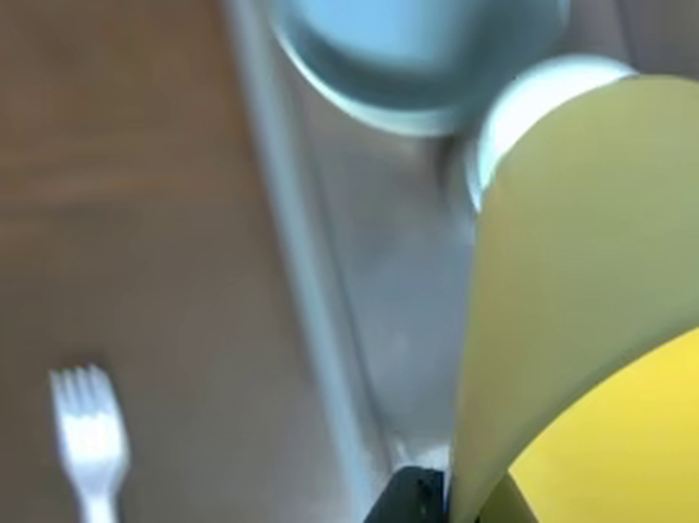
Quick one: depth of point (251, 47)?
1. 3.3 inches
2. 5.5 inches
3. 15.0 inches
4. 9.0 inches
3
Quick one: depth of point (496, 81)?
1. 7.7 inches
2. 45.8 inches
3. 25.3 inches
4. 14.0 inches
4
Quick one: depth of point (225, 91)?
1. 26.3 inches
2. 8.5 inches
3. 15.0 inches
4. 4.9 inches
3
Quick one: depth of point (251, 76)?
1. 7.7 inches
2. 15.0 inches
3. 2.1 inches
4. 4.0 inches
2
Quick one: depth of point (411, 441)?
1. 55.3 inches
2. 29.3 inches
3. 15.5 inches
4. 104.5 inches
3
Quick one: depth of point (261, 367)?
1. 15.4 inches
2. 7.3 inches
1
